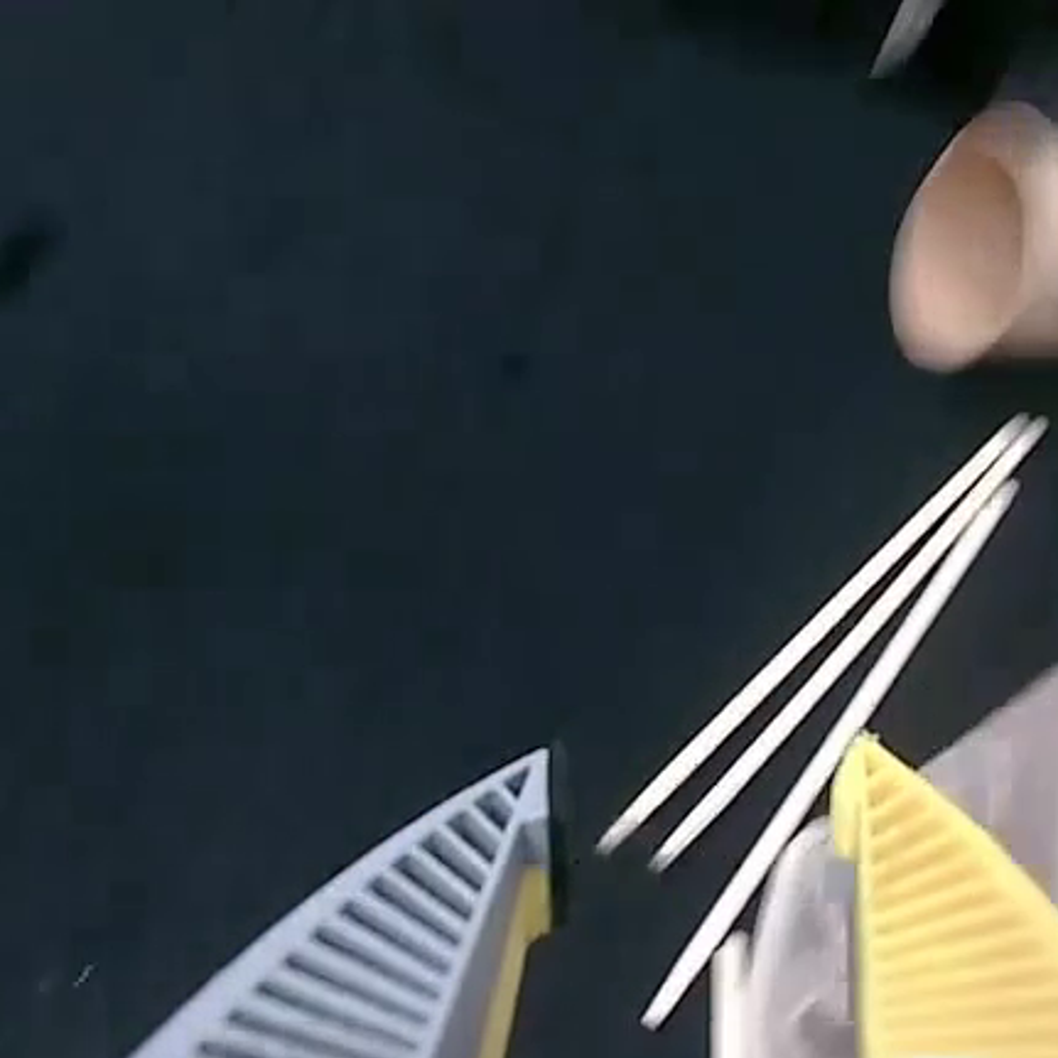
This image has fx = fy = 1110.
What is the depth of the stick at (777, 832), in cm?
32.0
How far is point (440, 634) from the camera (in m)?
0.29
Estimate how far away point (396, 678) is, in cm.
28.7
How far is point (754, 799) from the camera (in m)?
0.29
